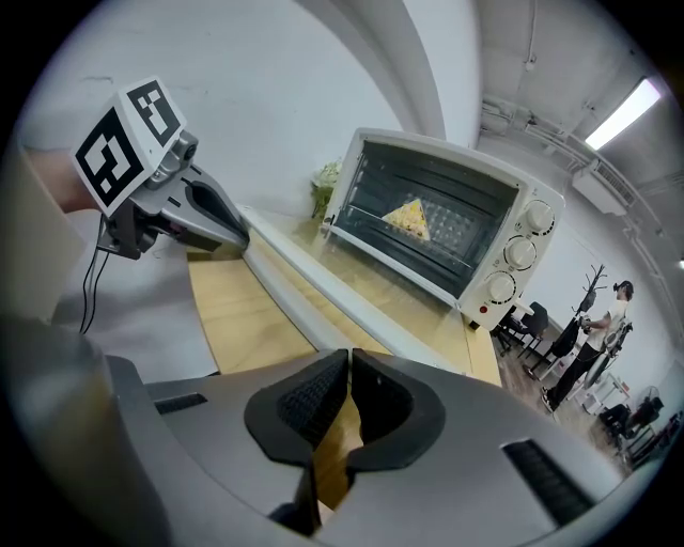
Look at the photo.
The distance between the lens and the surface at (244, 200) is 14 inches.
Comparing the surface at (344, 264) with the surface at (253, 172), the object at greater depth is the surface at (253, 172).
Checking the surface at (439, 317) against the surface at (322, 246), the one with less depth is the surface at (439, 317).
